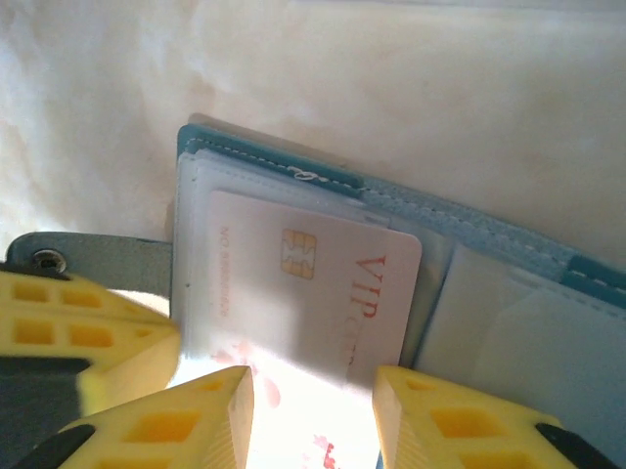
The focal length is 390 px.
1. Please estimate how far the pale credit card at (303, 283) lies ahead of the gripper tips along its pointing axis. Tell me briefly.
About 0.012 m.
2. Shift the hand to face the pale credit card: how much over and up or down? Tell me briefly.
I'd say 0.003 m left and 0.021 m up.
